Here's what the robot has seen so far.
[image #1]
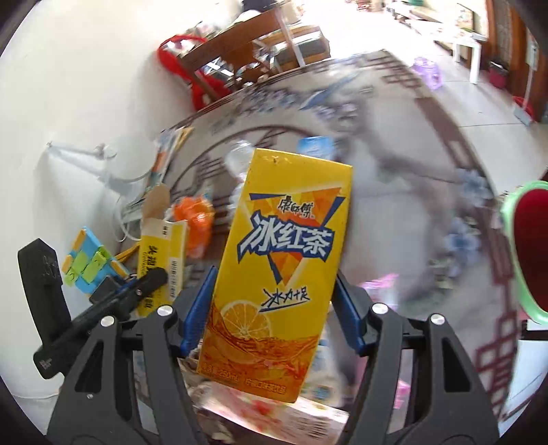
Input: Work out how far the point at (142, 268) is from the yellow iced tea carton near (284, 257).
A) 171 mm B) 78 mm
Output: A) 171 mm
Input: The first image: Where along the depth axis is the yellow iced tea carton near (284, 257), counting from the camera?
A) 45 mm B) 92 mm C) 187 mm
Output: B) 92 mm
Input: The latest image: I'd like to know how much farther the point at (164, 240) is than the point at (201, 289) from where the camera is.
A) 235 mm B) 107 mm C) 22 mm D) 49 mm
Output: B) 107 mm
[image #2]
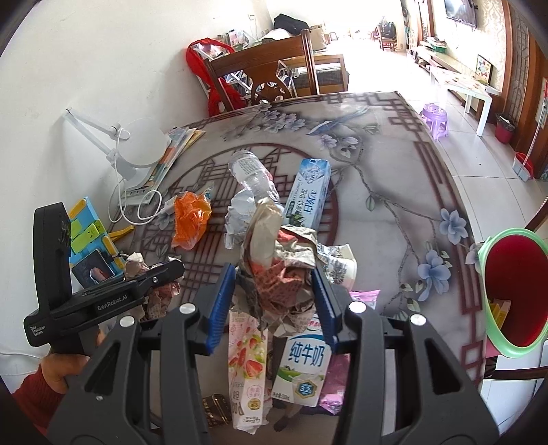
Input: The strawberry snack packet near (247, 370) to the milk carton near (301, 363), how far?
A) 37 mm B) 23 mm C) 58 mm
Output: C) 58 mm
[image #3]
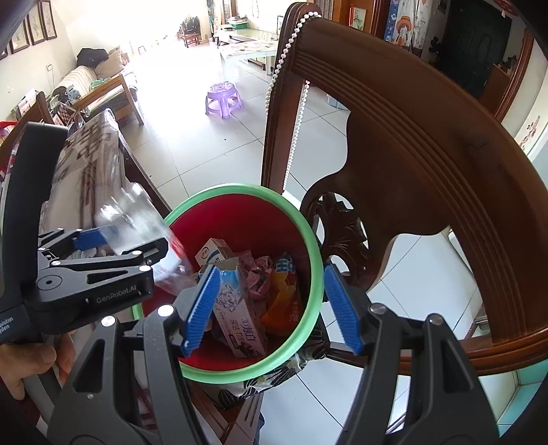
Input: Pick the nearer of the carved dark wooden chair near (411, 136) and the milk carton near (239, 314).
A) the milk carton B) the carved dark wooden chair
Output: B) the carved dark wooden chair
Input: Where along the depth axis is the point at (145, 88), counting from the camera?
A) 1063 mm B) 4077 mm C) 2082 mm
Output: C) 2082 mm
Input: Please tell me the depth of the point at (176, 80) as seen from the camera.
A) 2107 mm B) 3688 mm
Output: A) 2107 mm
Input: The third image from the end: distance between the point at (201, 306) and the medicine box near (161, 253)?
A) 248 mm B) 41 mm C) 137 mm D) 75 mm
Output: C) 137 mm
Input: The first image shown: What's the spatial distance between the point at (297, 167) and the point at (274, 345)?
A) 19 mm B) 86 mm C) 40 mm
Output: B) 86 mm
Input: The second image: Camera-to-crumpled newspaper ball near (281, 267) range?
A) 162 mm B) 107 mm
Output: B) 107 mm
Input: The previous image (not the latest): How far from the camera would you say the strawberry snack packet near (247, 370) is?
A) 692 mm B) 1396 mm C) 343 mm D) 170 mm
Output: D) 170 mm
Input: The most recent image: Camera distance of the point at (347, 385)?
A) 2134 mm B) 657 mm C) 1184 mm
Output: B) 657 mm
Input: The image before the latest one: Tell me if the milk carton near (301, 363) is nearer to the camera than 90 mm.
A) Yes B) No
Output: B) No
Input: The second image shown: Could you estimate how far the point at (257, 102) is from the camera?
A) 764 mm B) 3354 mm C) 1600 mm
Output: A) 764 mm
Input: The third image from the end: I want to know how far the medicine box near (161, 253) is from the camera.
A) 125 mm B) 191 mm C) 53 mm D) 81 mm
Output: B) 191 mm
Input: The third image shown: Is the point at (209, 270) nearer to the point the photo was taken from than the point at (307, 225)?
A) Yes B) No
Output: A) Yes
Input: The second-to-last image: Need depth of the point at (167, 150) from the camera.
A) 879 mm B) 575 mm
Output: B) 575 mm
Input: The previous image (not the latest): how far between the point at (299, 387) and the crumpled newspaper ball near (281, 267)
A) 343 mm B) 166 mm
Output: B) 166 mm
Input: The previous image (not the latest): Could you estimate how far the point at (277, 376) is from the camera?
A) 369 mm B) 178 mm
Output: B) 178 mm
